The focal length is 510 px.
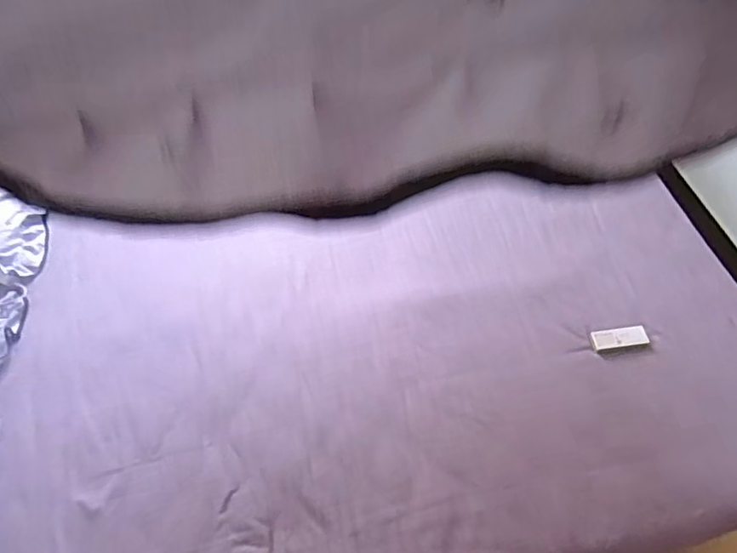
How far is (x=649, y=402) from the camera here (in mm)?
1137

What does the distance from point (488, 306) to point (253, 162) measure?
3.496 ft

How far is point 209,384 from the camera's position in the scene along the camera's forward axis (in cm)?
113.7

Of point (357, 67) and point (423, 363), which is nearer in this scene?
point (357, 67)

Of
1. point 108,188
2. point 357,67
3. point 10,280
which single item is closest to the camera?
point 357,67

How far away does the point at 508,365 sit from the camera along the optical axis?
1.15 metres

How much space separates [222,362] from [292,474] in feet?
1.00

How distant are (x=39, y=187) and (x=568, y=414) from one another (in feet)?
3.56

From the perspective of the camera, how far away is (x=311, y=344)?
1.19 meters

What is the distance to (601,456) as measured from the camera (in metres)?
1.05

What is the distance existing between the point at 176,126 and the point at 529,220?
129.0 cm

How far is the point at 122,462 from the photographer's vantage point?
3.429ft

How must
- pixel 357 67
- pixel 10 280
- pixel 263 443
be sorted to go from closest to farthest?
pixel 357 67, pixel 263 443, pixel 10 280

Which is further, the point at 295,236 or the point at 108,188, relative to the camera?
the point at 295,236

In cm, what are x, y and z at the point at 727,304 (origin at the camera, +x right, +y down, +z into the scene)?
(87.3, 6.7, 124.6)

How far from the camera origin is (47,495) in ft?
3.31

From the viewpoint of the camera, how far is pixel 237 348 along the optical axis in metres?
1.19

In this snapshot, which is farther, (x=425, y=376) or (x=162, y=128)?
(x=425, y=376)

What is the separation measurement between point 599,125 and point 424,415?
3.095 feet

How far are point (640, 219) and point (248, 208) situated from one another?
1.42 m

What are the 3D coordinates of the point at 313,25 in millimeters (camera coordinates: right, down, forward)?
(-23, -106, 217)

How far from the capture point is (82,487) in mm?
1016

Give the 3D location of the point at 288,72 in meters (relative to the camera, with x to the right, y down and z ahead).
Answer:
(-0.034, -0.087, 0.219)
